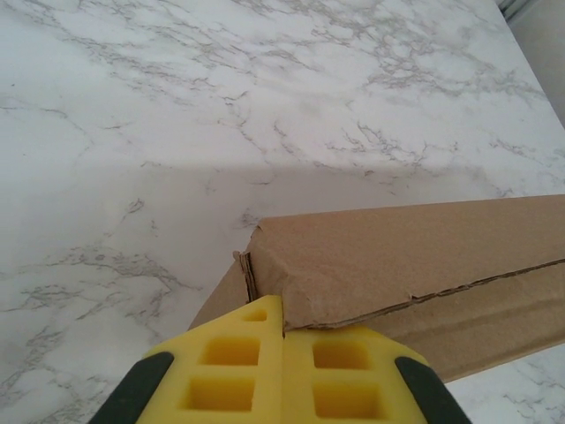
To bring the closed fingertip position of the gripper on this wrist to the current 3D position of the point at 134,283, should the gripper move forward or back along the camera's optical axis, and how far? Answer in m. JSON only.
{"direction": "forward", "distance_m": 0.142}

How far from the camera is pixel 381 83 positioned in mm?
426

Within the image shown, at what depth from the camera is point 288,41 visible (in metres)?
0.394

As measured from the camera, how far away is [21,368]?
19.8 cm

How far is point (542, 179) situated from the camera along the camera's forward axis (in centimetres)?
47.1

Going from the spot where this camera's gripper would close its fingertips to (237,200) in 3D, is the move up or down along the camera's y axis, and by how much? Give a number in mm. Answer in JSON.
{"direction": "up", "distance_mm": 38}

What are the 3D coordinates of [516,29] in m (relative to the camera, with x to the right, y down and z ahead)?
(0.471, -0.363, 0.687)

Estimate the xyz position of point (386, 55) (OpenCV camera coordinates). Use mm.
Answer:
(139, -205, 454)

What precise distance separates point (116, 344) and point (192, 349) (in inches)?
7.34

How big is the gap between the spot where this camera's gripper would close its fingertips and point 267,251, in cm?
1.9

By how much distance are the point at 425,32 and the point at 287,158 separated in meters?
0.357

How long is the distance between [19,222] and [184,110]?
15.3cm

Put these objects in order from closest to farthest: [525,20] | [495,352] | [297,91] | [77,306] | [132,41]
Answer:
[495,352] < [77,306] < [132,41] < [297,91] < [525,20]

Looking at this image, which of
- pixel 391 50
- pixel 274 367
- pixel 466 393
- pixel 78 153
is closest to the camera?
pixel 274 367

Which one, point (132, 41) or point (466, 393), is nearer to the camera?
point (466, 393)

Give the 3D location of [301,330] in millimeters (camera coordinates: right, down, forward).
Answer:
(4, 26, 74)

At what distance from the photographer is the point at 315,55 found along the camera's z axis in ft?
1.319

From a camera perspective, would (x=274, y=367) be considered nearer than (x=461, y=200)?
Yes

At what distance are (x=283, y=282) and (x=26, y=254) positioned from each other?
0.696 feet

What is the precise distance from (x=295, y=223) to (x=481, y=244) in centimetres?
6.3

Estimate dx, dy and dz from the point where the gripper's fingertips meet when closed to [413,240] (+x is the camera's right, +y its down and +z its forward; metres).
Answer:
(0.041, -0.020, 0.014)

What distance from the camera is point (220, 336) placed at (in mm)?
71

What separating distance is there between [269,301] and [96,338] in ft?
0.594

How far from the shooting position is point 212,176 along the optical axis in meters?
0.291

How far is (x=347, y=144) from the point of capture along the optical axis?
0.363 m

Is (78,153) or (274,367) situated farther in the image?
(78,153)

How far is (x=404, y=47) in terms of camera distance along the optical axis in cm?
47.8
